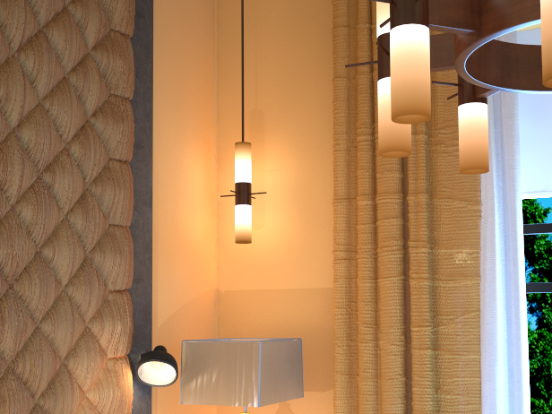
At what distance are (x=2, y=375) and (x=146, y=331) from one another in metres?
0.93

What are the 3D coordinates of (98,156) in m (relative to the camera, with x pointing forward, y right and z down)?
(3.44, -0.76, -0.21)

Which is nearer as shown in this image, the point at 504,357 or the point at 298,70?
the point at 504,357

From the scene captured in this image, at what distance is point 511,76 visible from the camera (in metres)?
2.20

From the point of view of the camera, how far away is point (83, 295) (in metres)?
3.29

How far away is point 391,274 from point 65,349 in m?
1.55

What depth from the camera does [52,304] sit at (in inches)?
125

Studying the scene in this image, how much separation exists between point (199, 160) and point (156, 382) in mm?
1314

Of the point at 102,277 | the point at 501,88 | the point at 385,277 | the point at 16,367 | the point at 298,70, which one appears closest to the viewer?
the point at 501,88

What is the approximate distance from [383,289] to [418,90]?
220 cm

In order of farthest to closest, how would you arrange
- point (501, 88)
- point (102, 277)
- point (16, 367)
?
1. point (102, 277)
2. point (16, 367)
3. point (501, 88)

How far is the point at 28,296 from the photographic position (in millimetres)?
3018

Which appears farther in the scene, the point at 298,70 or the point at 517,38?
the point at 298,70

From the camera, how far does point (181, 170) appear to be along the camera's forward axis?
13.9 ft

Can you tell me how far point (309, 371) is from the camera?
4.15m

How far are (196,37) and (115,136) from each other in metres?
1.13

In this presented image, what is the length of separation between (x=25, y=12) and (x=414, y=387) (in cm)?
233

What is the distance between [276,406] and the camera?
421 centimetres

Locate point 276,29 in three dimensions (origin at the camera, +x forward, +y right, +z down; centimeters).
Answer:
(451, 0, -98)

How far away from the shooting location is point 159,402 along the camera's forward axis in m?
3.88

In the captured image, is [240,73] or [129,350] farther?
[240,73]

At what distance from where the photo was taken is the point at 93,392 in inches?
131

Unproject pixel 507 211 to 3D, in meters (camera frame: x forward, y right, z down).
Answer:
(3.73, 1.09, 0.02)
